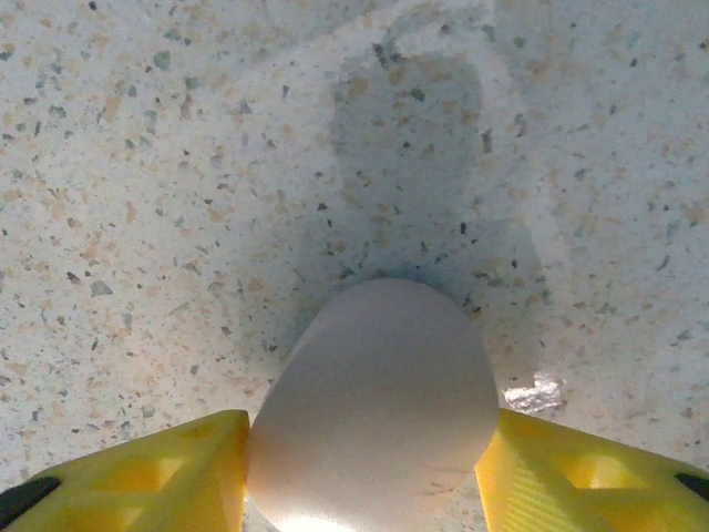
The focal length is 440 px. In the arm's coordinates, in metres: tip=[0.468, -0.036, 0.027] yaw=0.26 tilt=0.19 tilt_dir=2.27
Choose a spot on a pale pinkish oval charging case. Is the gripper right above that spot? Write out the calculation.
Pale pinkish oval charging case: at (377, 410)
Where the gripper would land: (362, 431)
Error right in the image: about 0.003 m
Error up in the image: about 0.017 m
Image right, in the arm's axes = (cos(yaw), sin(yaw)) = (cos(0.26), sin(0.26)) = (0.966, 0.257)
Image up, in the arm's axes = (-sin(yaw), cos(yaw)) = (-0.257, 0.966)
Move = error right * image right + error up * image up = 0.003 * (0.966, 0.257) + 0.017 * (-0.257, 0.966) = (-0.001, 0.017) m
New position = tip + move = (0.468, -0.036) + (-0.001, 0.017) = (0.467, -0.019) m
Length of the move = sqrt((-0.001)^2 + 0.017^2) = 0.017 m
Lined up (within 0.02 m)? 0.017 < 0.02, so yes
